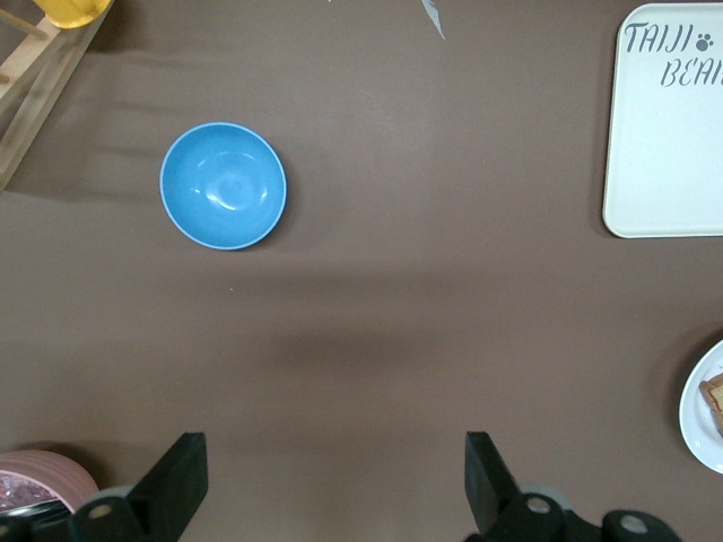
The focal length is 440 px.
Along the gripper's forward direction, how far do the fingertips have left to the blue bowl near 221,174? The blue bowl near 221,174: 35.1 cm.
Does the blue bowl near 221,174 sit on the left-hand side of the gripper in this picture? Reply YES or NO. YES
